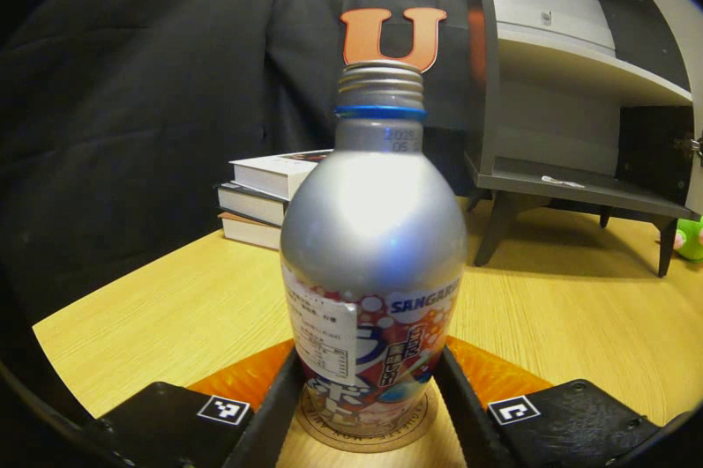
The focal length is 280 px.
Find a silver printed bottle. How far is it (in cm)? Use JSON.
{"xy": [373, 228], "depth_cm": 7.3}
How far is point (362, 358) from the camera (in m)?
0.081
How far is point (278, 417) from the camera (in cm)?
7.4
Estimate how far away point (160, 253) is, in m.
0.619
